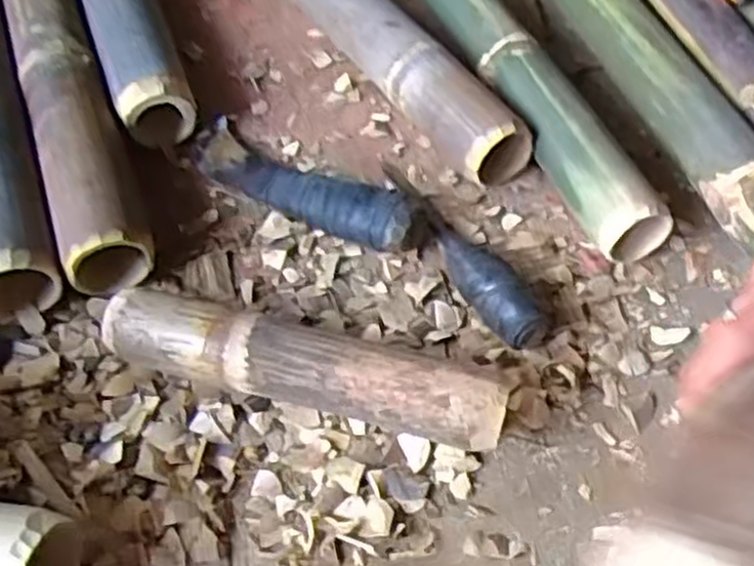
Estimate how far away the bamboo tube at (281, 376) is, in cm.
50.3
